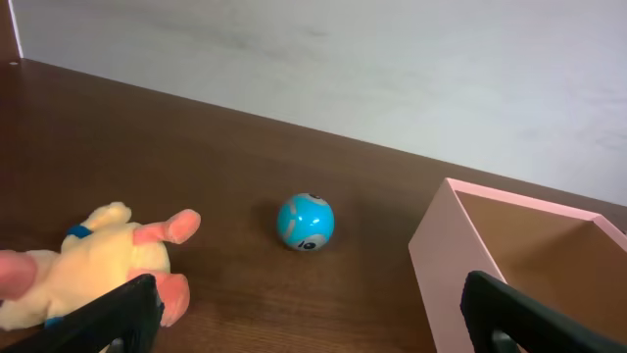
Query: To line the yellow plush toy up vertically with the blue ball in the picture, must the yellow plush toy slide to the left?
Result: no
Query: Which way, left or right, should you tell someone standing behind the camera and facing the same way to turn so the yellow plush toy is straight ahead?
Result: left
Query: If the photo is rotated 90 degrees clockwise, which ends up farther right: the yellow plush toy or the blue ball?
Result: the blue ball
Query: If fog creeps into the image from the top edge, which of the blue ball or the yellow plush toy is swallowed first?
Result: the blue ball
